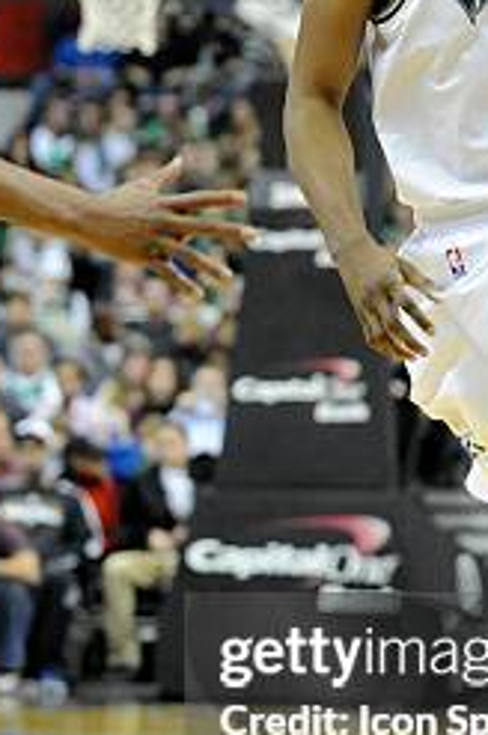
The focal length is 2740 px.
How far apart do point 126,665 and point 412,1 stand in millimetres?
8350

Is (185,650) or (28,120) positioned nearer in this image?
(185,650)

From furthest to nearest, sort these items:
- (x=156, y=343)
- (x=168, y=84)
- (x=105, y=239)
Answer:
(x=168, y=84) > (x=156, y=343) > (x=105, y=239)

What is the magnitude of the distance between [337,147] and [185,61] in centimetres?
1326

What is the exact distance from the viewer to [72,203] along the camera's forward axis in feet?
12.5

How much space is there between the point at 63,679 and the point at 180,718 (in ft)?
4.74

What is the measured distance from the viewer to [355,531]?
478 inches

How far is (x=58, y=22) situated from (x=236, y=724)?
9987 mm

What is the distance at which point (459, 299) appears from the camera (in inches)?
208

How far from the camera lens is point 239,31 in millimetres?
18518

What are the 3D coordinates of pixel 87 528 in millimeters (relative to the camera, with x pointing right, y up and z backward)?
(-754, -776, -13268)

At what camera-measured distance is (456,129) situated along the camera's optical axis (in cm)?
530

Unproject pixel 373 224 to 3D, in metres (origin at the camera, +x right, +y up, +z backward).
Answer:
(0.58, 0.64, -12.30)

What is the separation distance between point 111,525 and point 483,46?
27.6 ft

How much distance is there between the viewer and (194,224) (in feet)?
12.4

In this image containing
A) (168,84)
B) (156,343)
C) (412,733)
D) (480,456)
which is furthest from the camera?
(168,84)

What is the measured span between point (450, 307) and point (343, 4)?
0.62 metres

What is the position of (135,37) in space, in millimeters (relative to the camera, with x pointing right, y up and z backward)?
(-556, 1692, -14076)

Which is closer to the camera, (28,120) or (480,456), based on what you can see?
(480,456)

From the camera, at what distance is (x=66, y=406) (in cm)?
1445

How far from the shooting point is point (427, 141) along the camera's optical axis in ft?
17.5

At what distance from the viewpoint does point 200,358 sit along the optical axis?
15.0 m

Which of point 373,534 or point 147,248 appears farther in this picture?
point 373,534
